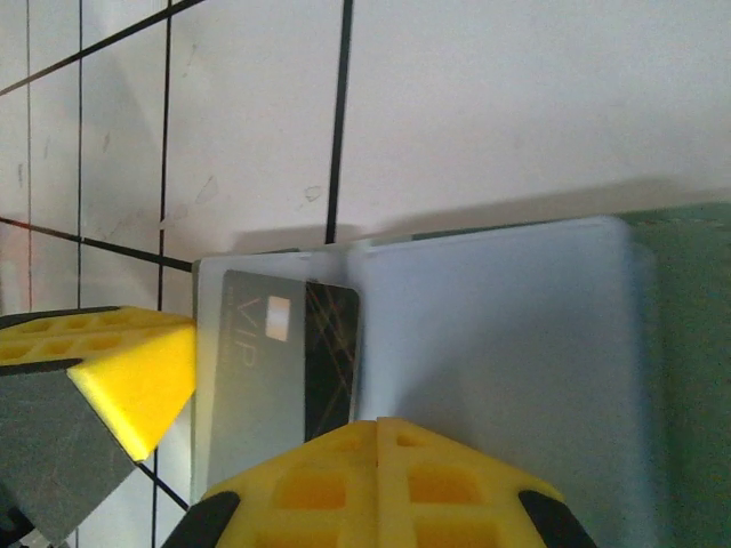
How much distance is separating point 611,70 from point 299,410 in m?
0.098

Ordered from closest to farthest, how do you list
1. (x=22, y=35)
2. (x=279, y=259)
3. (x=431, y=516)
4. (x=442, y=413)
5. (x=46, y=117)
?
(x=431, y=516) < (x=442, y=413) < (x=279, y=259) < (x=46, y=117) < (x=22, y=35)

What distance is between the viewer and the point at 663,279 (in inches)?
2.85

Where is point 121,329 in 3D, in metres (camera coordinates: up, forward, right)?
(-0.016, 0.141, -0.077)

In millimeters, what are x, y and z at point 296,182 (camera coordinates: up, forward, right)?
(29, 133, -20)

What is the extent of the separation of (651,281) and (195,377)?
129mm

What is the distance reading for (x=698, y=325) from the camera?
0.229 ft

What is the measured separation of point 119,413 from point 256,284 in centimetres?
5.2

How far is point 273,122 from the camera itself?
139 mm

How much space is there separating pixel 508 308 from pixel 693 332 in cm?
2.8

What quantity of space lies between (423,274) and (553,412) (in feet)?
0.113

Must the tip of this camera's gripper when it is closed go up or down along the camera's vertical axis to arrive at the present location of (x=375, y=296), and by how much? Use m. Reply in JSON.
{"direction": "up", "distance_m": 0.031}

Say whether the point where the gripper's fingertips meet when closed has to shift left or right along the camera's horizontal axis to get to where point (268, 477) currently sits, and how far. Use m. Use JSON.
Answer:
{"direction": "left", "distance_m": 0.017}

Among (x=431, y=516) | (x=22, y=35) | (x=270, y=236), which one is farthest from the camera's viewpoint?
(x=22, y=35)

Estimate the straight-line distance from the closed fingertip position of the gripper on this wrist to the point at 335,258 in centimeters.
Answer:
4.2

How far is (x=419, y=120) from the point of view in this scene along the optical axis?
0.105 metres

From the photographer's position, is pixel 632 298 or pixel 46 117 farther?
pixel 46 117

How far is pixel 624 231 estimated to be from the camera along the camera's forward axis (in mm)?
69

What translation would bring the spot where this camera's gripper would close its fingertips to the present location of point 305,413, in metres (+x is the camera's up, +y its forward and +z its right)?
(0.001, 0.018, -0.017)

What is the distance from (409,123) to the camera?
10.7cm

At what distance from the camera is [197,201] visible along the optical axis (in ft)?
0.557

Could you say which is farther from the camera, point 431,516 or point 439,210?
point 439,210

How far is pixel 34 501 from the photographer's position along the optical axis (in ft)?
0.405

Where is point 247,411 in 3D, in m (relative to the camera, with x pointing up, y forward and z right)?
(-0.037, 0.127, -0.033)

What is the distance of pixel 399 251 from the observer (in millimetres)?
95

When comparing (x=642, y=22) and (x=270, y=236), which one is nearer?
(x=642, y=22)

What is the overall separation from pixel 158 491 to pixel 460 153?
19.7 centimetres
